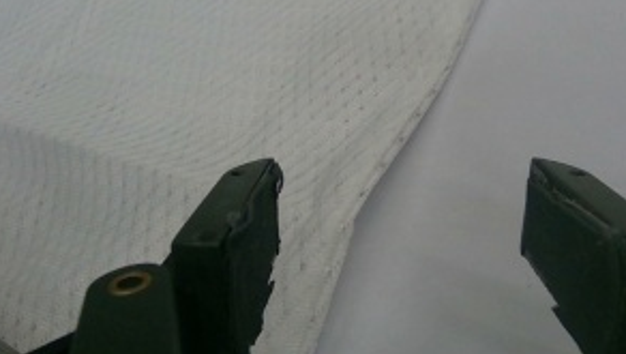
1. Estimate how far the point at 112,33 lies from the point at 376,69 in the physical scene. Measure in centimeters. Roughly is fine.
about 13 centimeters
2. Which has more distance from the camera: the point at 153,243 or the point at 112,33?
the point at 112,33
3. Camera distance of the point at 489,318 (centimeters)? Roughly is fine.
about 14 centimeters
4. Who is nearer to the camera, the point at 46,177 or the point at 322,196?
the point at 322,196
5. Give the depth of the point at 446,11 relative to the camera. Measure in centimeters. Roughly is fine.
about 20 centimeters
6. What's the distance from my viewpoint to the point at 376,69 (centimeters)? Roughly is fine.
about 19 centimeters
